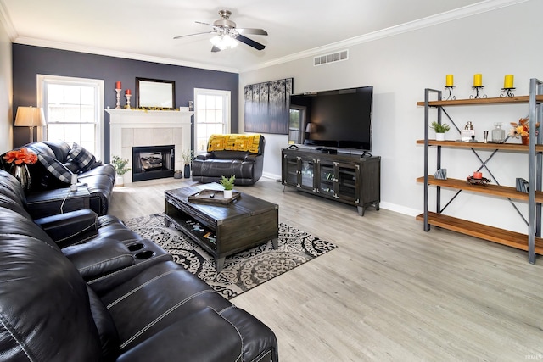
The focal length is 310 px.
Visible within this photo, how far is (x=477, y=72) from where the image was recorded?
3590mm

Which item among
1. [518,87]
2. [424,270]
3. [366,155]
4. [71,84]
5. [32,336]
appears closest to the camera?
[32,336]

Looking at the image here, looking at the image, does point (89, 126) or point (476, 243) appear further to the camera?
point (89, 126)

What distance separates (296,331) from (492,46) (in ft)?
12.2

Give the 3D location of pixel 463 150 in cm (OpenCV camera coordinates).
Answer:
(238, -38, 377)

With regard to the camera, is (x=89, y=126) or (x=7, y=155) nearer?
(x=7, y=155)

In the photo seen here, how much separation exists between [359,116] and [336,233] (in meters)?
1.92

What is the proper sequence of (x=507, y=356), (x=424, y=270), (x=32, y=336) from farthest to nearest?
(x=424, y=270), (x=507, y=356), (x=32, y=336)

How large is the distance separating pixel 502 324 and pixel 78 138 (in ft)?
22.8

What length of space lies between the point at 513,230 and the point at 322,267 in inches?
92.6

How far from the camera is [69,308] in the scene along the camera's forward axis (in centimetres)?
82

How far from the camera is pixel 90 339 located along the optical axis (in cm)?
83

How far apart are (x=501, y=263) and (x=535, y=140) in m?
1.20

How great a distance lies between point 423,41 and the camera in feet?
13.3

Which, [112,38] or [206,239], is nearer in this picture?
[206,239]

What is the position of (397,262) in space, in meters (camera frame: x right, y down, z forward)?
(1.21, 0.78, 2.93)

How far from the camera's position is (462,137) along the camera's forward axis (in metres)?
3.49

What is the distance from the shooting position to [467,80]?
12.1 ft

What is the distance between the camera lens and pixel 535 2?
3.14m

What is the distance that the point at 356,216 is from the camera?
14.3 feet

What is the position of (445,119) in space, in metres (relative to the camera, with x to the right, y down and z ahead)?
(2.24, -0.80, 3.92)

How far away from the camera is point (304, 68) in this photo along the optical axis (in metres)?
5.94

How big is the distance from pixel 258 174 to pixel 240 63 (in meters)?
2.64
